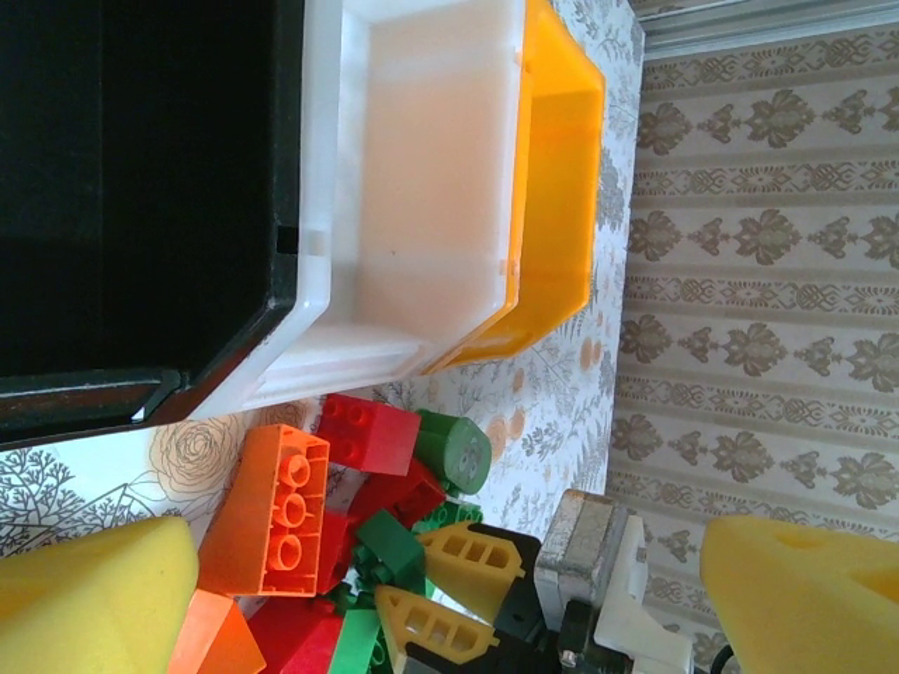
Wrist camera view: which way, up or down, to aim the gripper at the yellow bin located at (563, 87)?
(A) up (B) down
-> (A) up
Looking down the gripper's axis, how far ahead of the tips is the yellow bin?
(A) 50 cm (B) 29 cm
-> (B) 29 cm
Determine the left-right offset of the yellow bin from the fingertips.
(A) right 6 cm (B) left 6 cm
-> (A) right 6 cm
